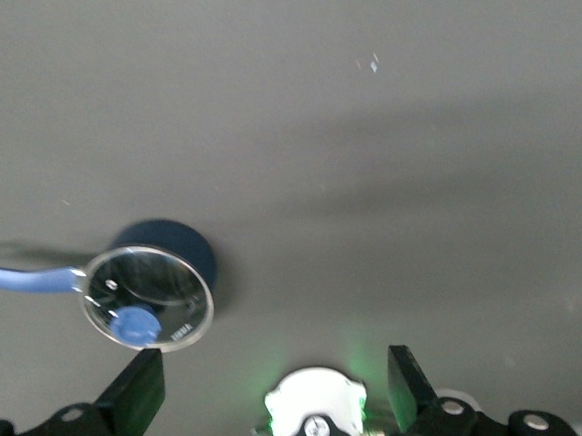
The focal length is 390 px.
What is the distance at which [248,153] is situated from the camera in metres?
0.512

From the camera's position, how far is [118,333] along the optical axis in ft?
1.780

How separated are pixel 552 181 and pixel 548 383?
452 mm

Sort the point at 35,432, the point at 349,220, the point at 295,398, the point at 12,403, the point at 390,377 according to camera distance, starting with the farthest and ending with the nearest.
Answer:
the point at 12,403, the point at 295,398, the point at 349,220, the point at 390,377, the point at 35,432

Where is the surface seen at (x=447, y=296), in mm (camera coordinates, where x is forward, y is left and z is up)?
(629, -260, -131)

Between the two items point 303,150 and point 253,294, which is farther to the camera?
point 253,294

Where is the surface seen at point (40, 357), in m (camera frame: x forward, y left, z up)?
(0.673, 0.438, -0.243)

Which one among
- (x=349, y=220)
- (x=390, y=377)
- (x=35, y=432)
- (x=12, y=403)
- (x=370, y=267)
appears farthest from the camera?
(x=12, y=403)

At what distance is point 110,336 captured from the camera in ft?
1.809

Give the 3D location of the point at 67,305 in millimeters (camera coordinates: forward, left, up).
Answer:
(622, 361, -141)

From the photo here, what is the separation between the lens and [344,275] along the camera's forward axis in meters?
0.606

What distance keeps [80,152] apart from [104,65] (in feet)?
0.391

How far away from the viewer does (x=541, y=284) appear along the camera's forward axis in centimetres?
62.2

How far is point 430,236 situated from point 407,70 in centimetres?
24.5

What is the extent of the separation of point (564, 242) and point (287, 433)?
53.4cm

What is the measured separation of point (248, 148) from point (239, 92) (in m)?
0.071

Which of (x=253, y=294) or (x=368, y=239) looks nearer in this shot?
(x=368, y=239)

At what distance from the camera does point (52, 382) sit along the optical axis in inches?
27.72

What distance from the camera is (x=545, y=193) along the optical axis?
0.546 meters

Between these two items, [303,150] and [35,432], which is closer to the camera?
[35,432]

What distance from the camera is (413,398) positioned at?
0.113m

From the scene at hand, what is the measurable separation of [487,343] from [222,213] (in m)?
0.526

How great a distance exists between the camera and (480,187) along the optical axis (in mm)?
540
